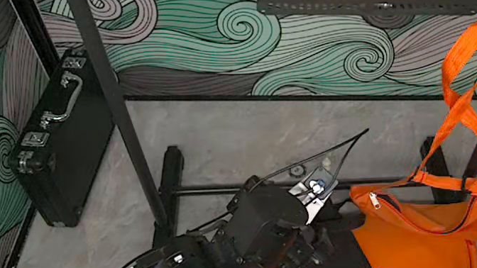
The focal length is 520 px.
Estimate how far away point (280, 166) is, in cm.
111.9
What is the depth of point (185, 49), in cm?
119.3
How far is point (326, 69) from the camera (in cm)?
123.3
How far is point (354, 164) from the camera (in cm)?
112.9
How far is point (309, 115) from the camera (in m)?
1.216
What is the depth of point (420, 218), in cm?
87.1
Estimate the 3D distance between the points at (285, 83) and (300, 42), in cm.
12.4
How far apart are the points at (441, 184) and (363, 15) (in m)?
0.506
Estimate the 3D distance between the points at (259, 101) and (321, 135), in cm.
18.0
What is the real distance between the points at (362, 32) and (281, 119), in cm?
27.1
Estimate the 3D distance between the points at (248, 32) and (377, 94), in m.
0.353
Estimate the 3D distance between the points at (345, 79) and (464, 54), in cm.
61.1
